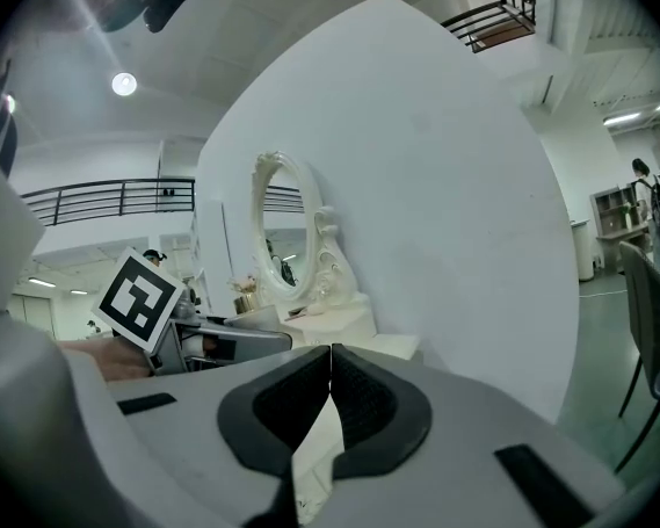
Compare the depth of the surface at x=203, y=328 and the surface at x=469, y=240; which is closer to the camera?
The surface at x=203, y=328, by the look of it.
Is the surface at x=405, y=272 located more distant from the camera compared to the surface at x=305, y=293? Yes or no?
no
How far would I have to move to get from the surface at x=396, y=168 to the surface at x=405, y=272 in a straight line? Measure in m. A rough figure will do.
About 0.28 metres, straight-line.
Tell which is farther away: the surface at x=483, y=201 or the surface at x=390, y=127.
The surface at x=390, y=127 is more distant.
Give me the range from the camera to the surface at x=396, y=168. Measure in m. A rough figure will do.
That's 0.42 metres.
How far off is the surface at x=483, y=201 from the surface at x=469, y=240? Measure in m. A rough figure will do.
They're about 0.09 metres apart.
